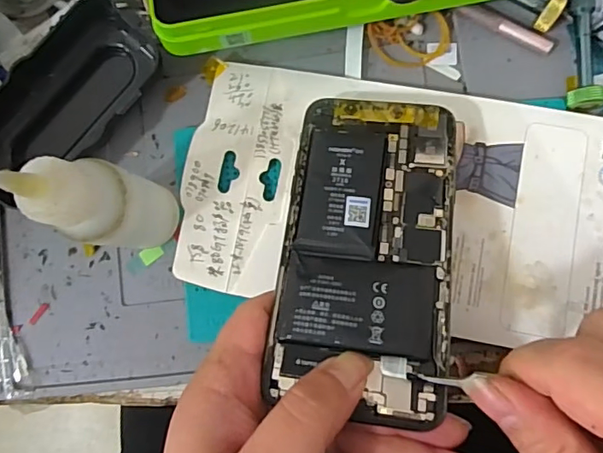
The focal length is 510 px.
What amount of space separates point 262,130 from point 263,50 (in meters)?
0.048

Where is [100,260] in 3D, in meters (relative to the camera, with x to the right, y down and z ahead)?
(-0.105, 0.018, 0.265)

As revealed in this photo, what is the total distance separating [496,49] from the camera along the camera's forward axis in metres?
0.268

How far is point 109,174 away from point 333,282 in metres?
0.099

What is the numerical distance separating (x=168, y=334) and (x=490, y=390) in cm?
15.7

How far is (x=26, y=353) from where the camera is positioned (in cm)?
26.4

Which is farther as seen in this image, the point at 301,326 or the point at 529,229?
the point at 529,229

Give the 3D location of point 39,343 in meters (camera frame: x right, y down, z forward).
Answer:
(-0.137, 0.061, 0.264)

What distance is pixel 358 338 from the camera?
7.83 inches

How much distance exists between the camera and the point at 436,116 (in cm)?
23.9

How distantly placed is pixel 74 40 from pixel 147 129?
57mm

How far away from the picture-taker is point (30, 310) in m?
0.264

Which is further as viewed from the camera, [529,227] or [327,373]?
[529,227]

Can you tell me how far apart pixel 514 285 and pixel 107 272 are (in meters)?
0.204

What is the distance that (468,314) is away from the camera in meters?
0.246

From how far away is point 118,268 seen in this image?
266 mm

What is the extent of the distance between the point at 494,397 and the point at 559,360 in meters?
0.025

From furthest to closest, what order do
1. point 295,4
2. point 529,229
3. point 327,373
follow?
1. point 529,229
2. point 295,4
3. point 327,373

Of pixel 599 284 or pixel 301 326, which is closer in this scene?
pixel 301 326

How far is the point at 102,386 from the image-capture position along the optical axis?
0.849ft

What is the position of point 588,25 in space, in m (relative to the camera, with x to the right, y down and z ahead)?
(0.141, -0.099, 0.256)

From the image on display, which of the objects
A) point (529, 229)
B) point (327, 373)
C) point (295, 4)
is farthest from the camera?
point (529, 229)

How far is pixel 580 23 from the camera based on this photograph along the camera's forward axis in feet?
0.844
